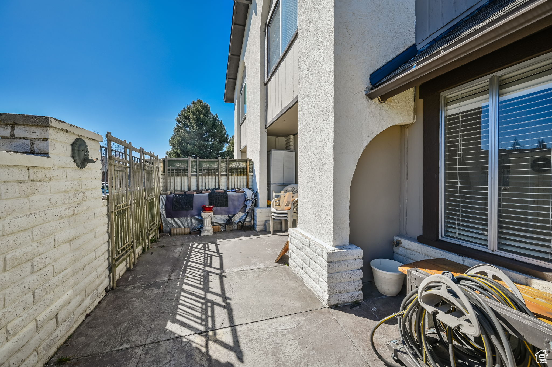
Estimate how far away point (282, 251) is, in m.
3.951
